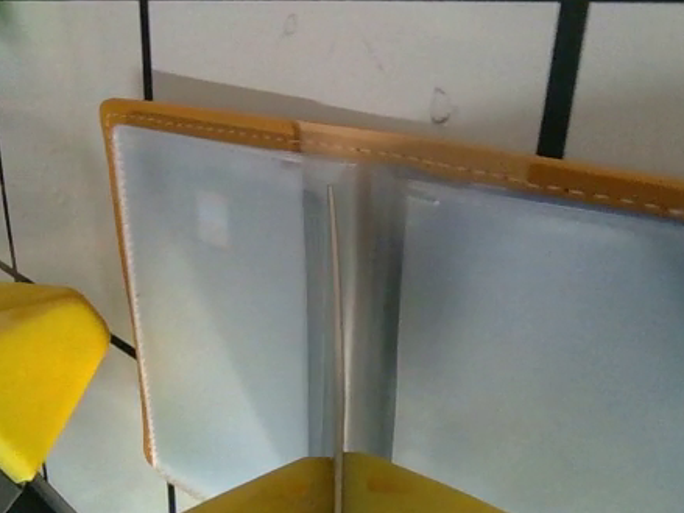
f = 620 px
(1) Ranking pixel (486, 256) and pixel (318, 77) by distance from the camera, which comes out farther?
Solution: pixel (318, 77)
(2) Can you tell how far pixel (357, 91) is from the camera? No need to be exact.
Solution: 4 inches
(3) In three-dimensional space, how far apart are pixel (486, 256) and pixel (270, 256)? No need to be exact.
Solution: 2 inches
